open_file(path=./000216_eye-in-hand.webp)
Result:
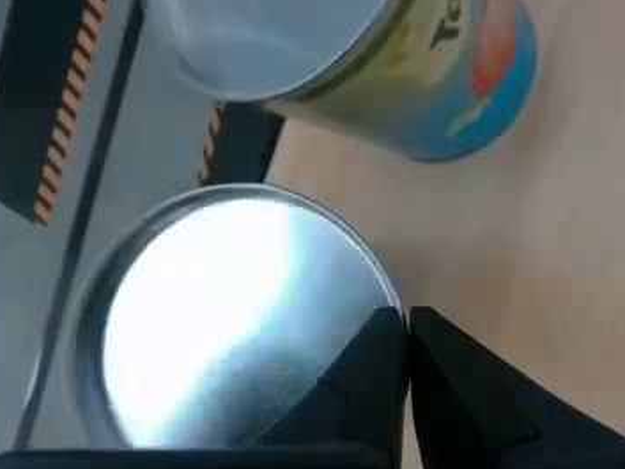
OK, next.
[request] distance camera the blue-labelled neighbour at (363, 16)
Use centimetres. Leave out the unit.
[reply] 10.5
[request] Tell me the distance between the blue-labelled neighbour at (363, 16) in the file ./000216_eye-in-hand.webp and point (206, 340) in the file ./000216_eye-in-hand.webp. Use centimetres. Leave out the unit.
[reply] 7.5
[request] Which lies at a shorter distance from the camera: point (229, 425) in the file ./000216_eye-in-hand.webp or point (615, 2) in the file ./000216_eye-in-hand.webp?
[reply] point (229, 425) in the file ./000216_eye-in-hand.webp
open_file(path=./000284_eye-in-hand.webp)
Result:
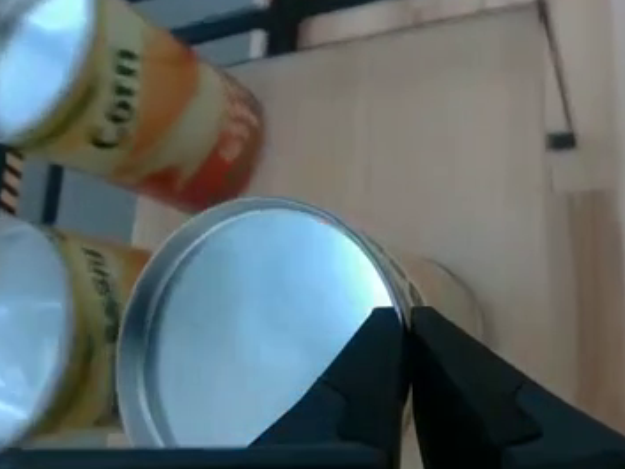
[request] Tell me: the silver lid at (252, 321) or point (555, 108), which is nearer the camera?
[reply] silver lid at (252, 321)
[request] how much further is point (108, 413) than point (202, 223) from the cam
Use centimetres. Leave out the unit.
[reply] 5.0
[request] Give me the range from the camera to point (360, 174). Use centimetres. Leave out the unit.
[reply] 23.4
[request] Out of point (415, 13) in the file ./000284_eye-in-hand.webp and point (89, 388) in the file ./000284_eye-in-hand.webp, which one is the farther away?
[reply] point (415, 13) in the file ./000284_eye-in-hand.webp
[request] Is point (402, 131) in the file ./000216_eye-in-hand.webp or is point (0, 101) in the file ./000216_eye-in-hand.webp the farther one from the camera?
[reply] point (0, 101) in the file ./000216_eye-in-hand.webp
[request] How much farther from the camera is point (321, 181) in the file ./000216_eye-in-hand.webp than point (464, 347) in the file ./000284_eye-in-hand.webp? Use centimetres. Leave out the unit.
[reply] 13.4
